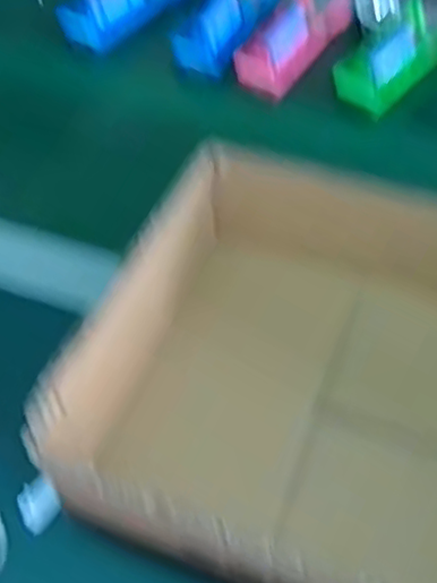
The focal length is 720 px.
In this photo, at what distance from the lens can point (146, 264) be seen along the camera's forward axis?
14.95 inches

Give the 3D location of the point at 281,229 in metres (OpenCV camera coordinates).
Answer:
(0.040, -0.040, 0.458)

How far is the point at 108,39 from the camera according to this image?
26.16 inches

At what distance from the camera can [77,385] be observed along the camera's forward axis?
0.345 m

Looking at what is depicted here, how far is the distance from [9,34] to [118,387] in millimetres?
1376

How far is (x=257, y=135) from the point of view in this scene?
639 millimetres

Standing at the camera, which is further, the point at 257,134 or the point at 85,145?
the point at 85,145

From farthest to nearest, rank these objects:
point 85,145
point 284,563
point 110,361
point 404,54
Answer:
point 85,145 → point 404,54 → point 110,361 → point 284,563

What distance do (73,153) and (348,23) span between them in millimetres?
1234

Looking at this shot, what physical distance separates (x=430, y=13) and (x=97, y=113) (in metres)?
1.150

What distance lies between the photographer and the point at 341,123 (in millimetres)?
620

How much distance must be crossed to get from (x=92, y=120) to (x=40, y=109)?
126 millimetres

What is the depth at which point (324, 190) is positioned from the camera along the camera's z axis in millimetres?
453

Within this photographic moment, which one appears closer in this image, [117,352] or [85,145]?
[117,352]

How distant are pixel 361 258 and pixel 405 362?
7.0 centimetres

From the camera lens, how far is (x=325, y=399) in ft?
1.374

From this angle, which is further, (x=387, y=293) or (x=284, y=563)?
(x=387, y=293)

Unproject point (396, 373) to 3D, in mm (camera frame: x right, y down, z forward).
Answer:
(110, 50, 448)

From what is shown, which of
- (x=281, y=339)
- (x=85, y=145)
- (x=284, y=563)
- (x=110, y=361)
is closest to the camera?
(x=284, y=563)

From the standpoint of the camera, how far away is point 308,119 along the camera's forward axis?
2.049 ft

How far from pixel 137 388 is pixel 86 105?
1.451 m

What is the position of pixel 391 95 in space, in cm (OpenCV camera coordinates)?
(14.9, -16.9, 61.0)

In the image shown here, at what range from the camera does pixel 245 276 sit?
437 millimetres
